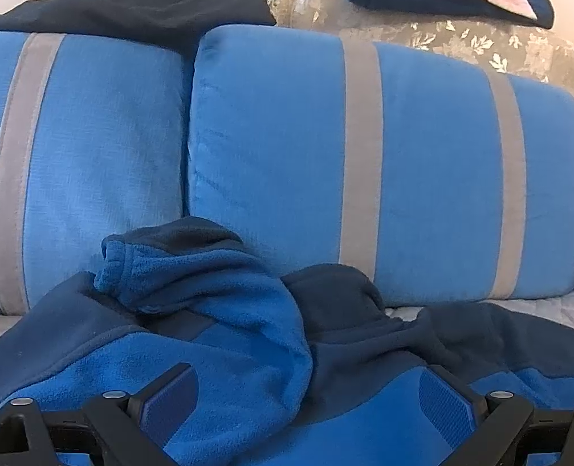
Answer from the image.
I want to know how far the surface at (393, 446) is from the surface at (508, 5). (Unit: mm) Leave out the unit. 608
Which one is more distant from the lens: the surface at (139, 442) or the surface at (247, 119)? surface at (247, 119)
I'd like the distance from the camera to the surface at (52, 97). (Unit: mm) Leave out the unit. 349
